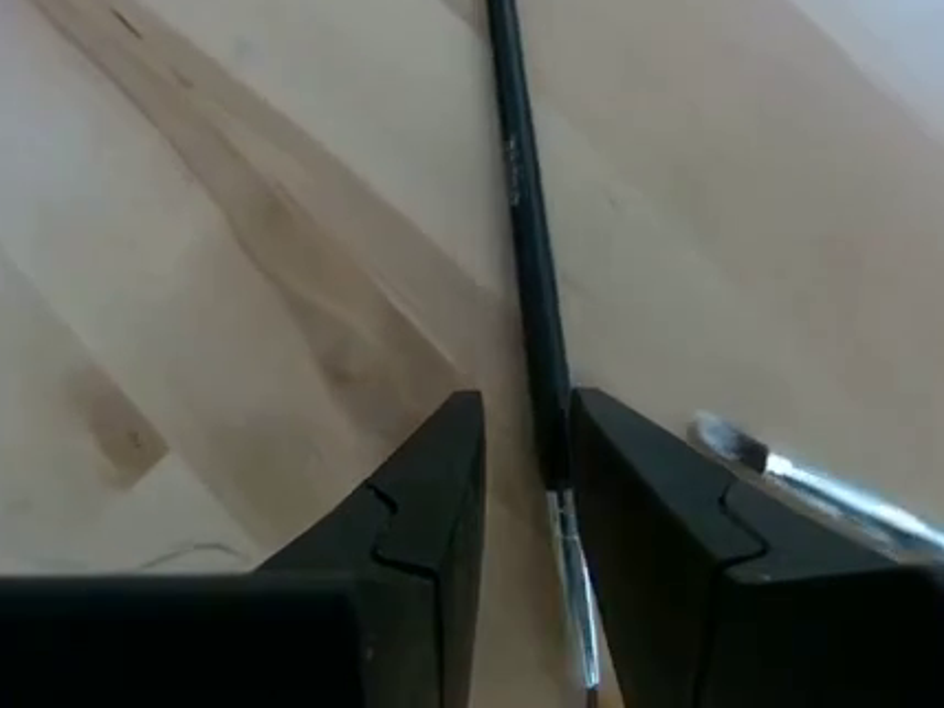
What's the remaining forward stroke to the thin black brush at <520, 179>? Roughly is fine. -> about 0.03 m
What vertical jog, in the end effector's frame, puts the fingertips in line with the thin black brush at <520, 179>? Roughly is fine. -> up 0.03 m
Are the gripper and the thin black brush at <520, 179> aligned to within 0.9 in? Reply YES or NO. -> NO
